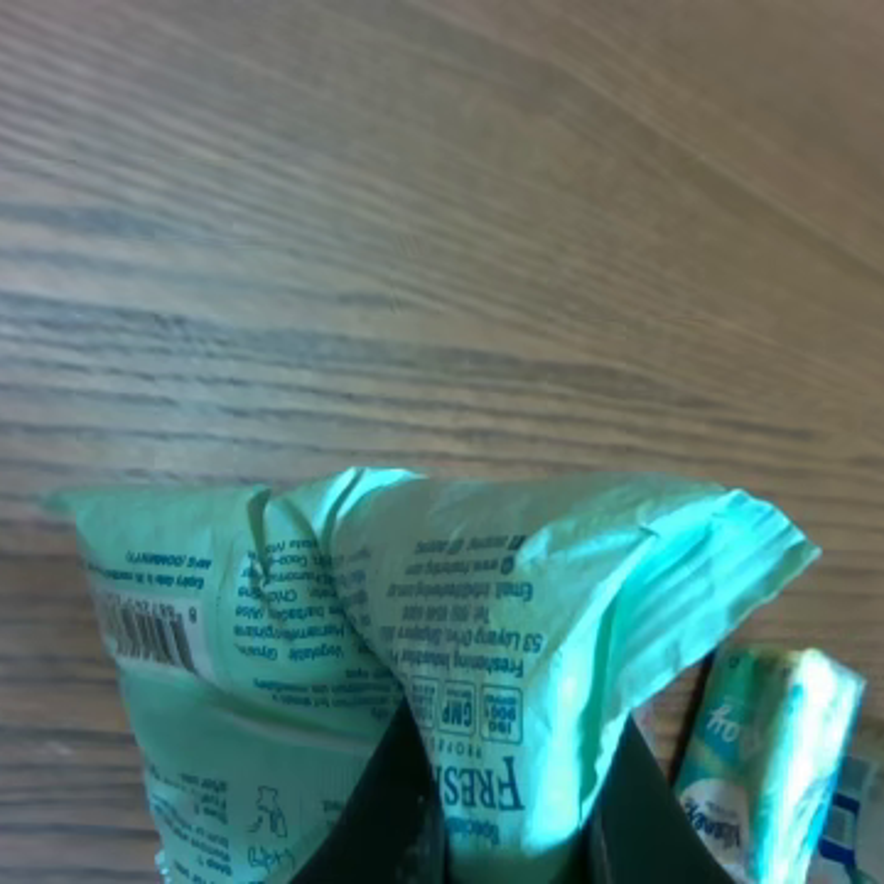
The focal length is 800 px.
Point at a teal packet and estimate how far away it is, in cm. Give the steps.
Location: (779, 708)
Edges: (691, 740), (832, 782)
Size in pixels = sqrt((832 - 691)**2 + (782 - 740)**2) = 147 px
True size ~ 4.9 cm
Depth = focal length * true size / size in pixels = 800 * 4.9 / 147 = 26.7 cm
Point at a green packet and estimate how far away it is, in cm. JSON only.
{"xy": [511, 602], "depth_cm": 7.1}
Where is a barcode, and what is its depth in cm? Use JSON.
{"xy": [146, 629], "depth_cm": 10.3}
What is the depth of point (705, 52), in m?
0.326
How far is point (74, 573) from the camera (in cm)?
19.4
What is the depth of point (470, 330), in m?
0.258
